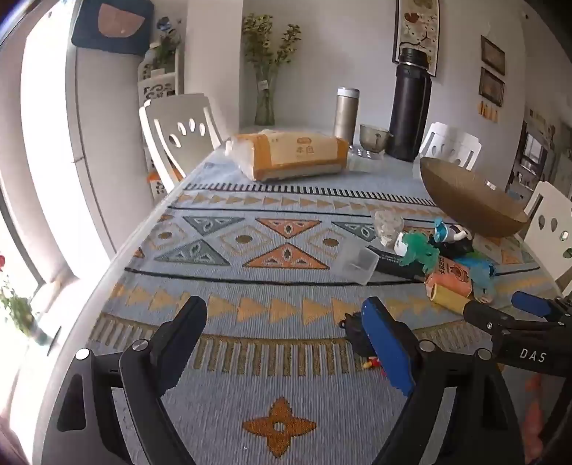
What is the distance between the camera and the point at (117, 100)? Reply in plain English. Seen from the camera, the point at (117, 100) lies at a depth of 0.644 metres.
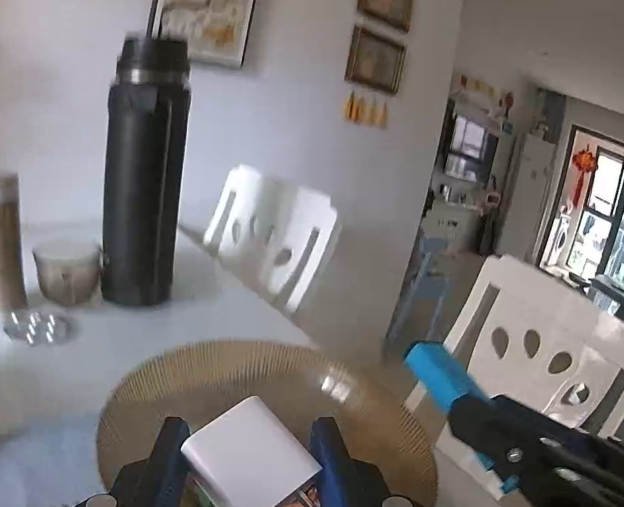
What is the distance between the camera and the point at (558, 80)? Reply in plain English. Seen from the camera, the point at (558, 80) lies at a depth of 4.061 metres.
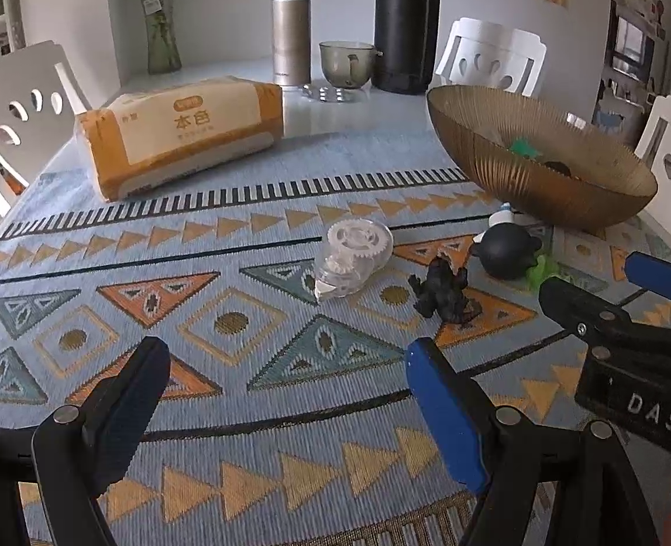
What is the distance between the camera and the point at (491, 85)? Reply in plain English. Seen from the camera, the point at (491, 85) lies at a depth of 0.733 metres.
